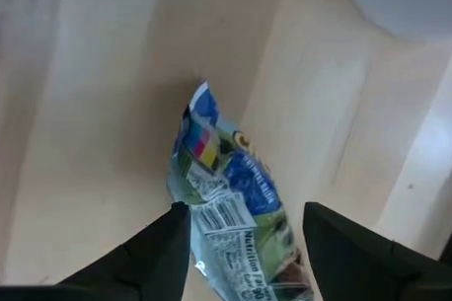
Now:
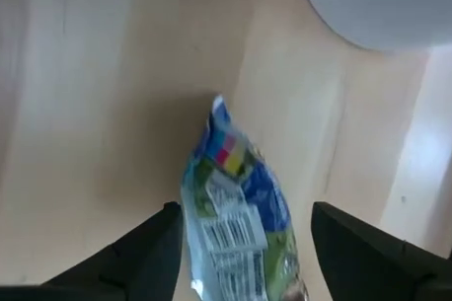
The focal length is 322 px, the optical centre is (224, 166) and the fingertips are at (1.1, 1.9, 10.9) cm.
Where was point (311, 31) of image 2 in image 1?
[340, 14]
